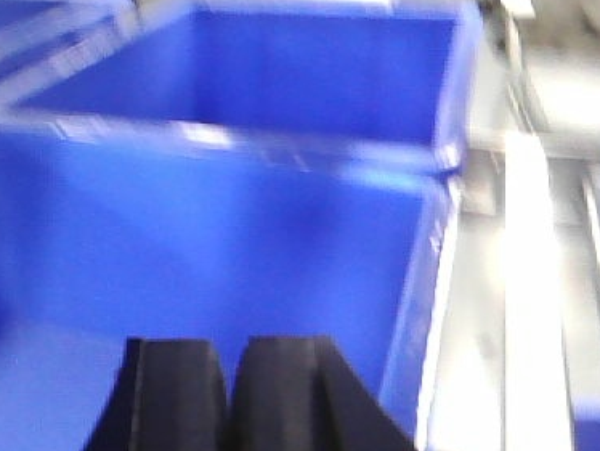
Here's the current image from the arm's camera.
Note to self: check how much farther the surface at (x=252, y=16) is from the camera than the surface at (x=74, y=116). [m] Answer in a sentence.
It's 0.293m farther away.
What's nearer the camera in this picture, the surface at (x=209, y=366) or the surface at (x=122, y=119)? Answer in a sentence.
Pretty sure it's the surface at (x=209, y=366).
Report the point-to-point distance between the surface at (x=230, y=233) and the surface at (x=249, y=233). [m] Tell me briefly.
Roughly 0.015m.
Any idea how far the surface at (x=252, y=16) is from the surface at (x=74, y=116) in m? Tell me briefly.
Just about 0.356m.
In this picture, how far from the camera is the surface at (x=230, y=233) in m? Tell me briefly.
Somewhere near 0.520m.
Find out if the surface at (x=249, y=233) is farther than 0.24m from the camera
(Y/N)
Y.
